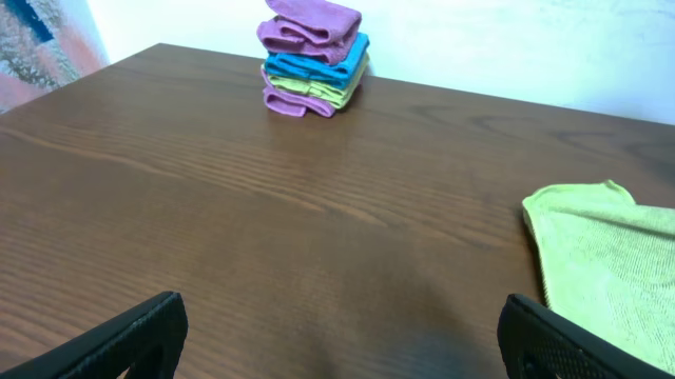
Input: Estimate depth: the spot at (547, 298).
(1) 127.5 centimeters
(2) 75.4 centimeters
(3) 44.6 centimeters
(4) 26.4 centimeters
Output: (4) 26.4 centimeters
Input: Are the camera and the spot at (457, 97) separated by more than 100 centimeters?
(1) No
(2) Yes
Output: (1) No
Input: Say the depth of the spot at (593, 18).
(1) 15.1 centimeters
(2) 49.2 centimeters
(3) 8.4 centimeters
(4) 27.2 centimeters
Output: (2) 49.2 centimeters
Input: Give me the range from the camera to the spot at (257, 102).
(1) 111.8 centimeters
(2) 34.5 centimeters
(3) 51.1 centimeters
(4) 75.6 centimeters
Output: (3) 51.1 centimeters
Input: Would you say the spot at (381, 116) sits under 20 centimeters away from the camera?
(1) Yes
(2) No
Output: (2) No
